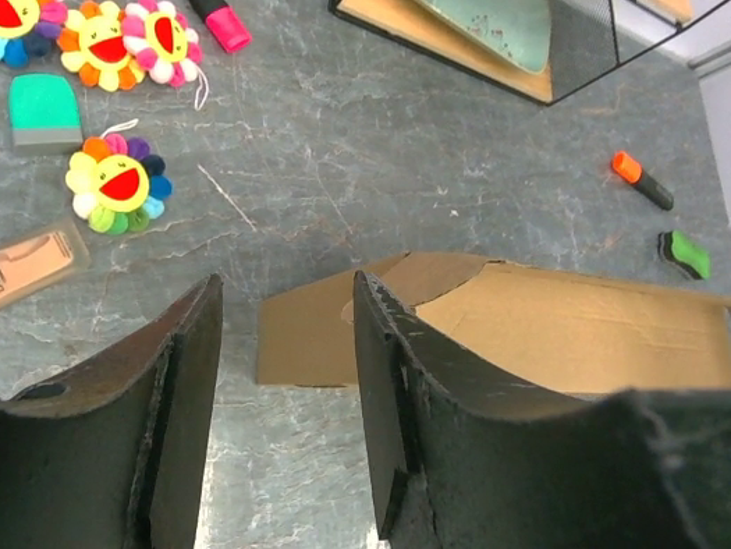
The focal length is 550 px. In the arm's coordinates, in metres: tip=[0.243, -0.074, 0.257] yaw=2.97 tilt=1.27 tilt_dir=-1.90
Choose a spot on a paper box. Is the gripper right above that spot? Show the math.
Paper box: pixel (564, 329)
Spot straight below the gripper: (127, 364)
Error right in the picture ≈ 0.194 m
Error up in the picture ≈ 0.009 m
Picture right, in the arm's axes = (cos(yaw), sin(yaw)) = (cos(2.97), sin(2.97)) = (-0.985, 0.171)
Picture up, in the arm's axes = (-sin(yaw), cos(yaw)) = (-0.171, -0.985)
Move = error right * picture right + error up * picture up = 0.194 * (-0.985, 0.171) + 0.009 * (-0.171, -0.985) = (-0.193, 0.024) m
New position = tip + move = (0.243, -0.074) + (-0.193, 0.024) = (0.050, -0.050) m
Length of the move = sqrt((-0.193)^2 + 0.024^2) = 0.194 m
Lined up (within 0.02 m)? 0.194 >= 0.02, so no
